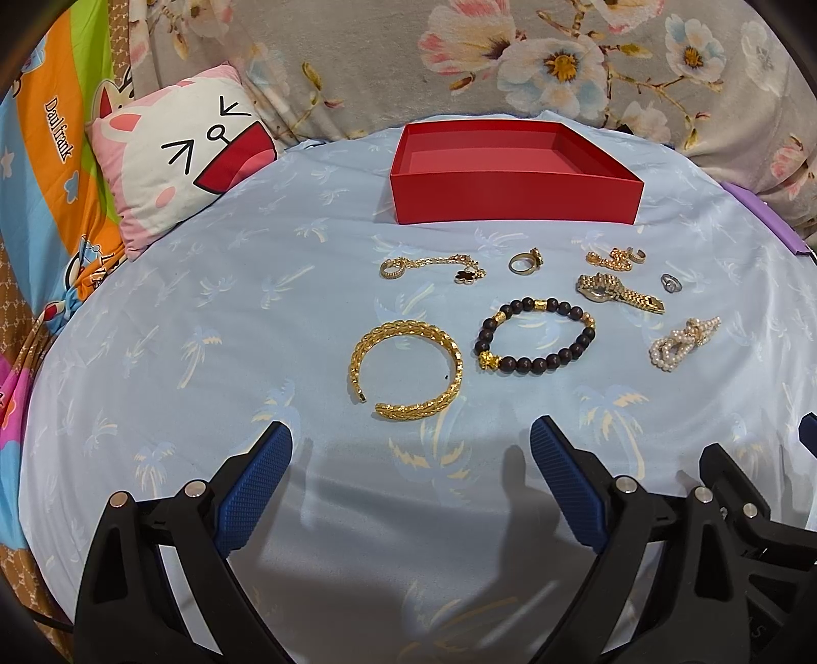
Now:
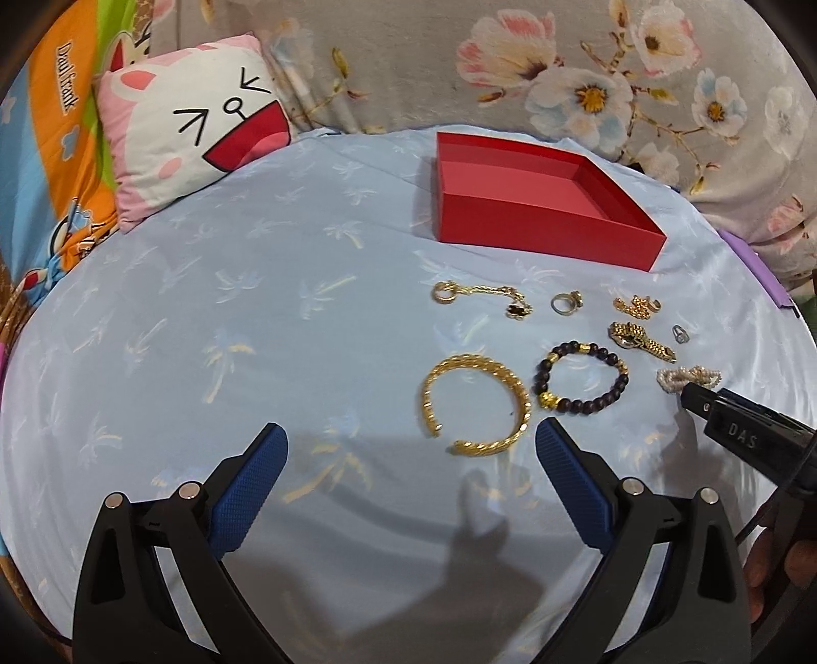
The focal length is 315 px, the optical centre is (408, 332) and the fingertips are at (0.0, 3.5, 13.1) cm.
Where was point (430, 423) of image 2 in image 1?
[357, 389]
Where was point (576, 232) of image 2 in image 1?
[541, 192]
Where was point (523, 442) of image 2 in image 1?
[456, 406]
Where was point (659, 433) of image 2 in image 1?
[637, 394]
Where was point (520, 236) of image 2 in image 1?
[480, 205]
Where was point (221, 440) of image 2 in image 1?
[190, 417]
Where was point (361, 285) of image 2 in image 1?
[317, 273]
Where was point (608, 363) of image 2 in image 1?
[572, 318]
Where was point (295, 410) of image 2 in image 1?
[246, 388]
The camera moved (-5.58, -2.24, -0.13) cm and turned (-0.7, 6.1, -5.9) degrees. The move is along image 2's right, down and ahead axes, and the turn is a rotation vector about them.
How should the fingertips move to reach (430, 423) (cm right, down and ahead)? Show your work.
Match in image 1: (357, 389)
Lens distortion: small
Without the rotation = (357, 389) rotated by (0.7, -6.1, 5.9) degrees = (316, 379)
Disparity in x = 316 − 430 = -114 px
Pixels from centre = 316 − 408 = -92 px
Depth = (focal length × move right − pixels from centre × move ahead) ÷ disparity = (315 × (-5.58) − (-92) × (-0.13)) ÷ (-114) = (-1757.7 − 11.96) ÷ (-114) = -1769.66 ÷ (-114) = 15.5 cm
Right of the camera ≈ 1.1 cm
Down from the camera ≈ 4.7 cm
From the fingertips = (right, down, depth) − fingertips = (1.1, 4.7, 15.5) − (0.0, 3.5, 13.1) = (1.1, 1.2, 2.4) cm
Between the fingers? no
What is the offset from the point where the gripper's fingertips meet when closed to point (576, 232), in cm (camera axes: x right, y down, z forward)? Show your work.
Match in image 1: (541, 192)
Lens distortion: too large to triangulate
Estimated depth ≈ 24.8 cm
Right of the camera ≈ 15.3 cm
Down from the camera ≈ -9.1 cm
From the fingertips = (right, down, depth) − fingertips = (15.3, -9.1, 24.8) − (0.0, 3.5, 13.1) = (15.3, -12.6, 11.7) cm
Between the fingers? no
